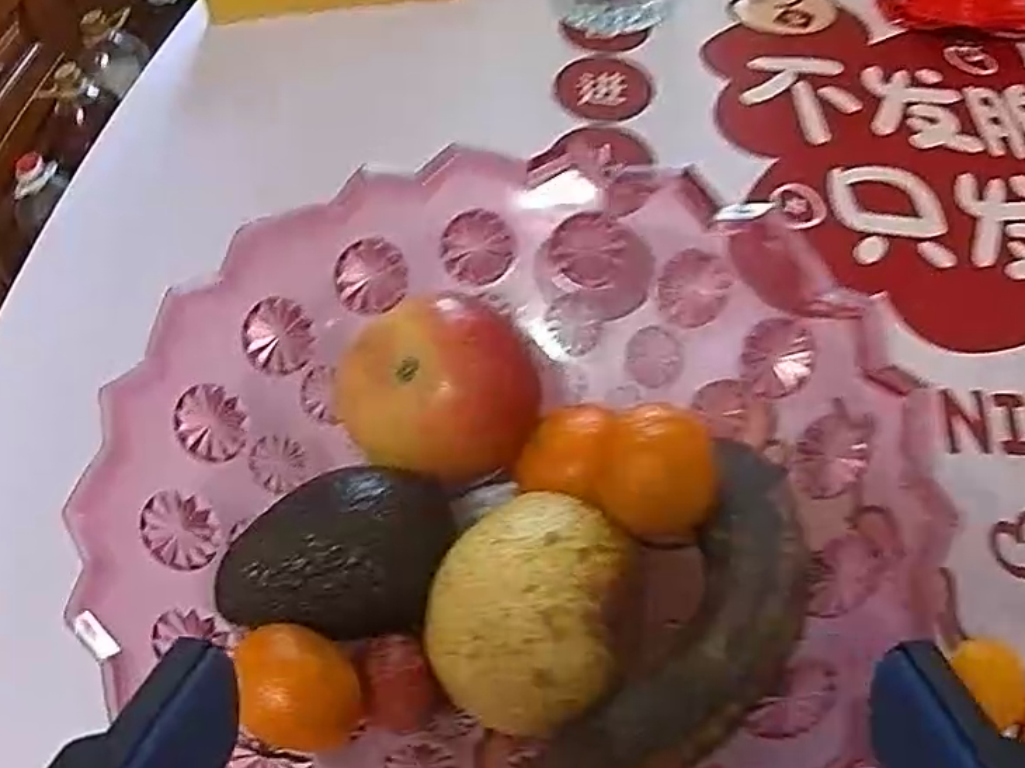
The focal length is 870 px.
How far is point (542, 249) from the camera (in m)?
0.335
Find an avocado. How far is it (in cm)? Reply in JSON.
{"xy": [333, 549], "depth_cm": 25.1}
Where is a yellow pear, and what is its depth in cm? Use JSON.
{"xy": [537, 612], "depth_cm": 22.9}
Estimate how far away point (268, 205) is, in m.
0.417
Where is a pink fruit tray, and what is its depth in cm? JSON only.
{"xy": [270, 339], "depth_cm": 31.3}
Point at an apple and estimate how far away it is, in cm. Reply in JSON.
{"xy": [438, 388], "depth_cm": 27.9}
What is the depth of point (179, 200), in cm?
42.5
